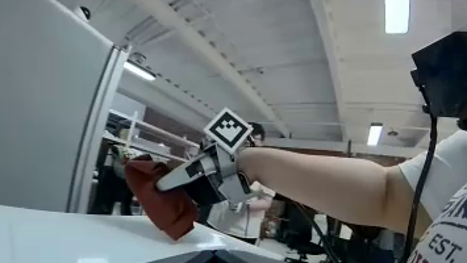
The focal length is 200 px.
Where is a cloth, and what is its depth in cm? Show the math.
Position in the image: (166, 203)
Edges: (133, 159), (188, 231)
Size in pixels = √((188 - 133)² + (231 - 159)²) = 91 px
Physical size ≈ 16.0 cm
Distance from the camera = focal length · physical size / size in pixels = 200 · 16.0 / 91 = 35.2 cm
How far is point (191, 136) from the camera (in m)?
4.833
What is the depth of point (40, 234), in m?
0.201
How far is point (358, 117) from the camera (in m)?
3.341
